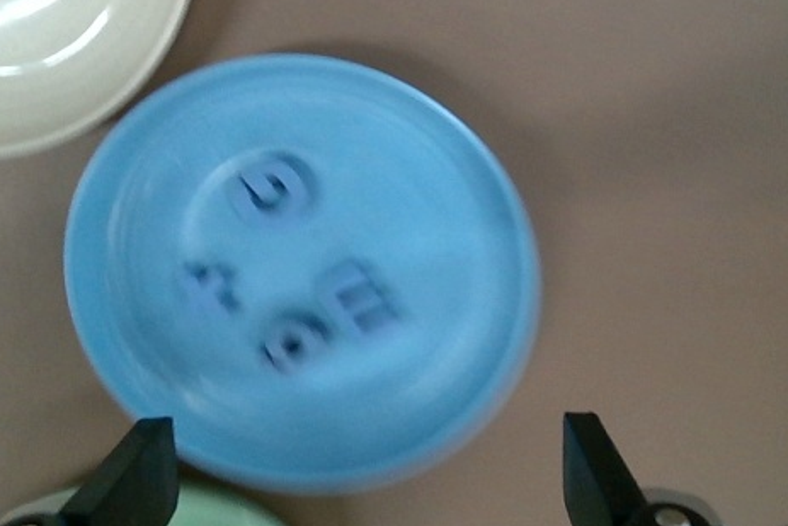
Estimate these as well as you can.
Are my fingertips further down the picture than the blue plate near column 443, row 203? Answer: yes
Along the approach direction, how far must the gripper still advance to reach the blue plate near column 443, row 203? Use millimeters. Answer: 132 millimeters
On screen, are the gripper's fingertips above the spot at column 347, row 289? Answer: no
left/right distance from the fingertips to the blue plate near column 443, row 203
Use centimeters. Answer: 2.6 centimeters to the right
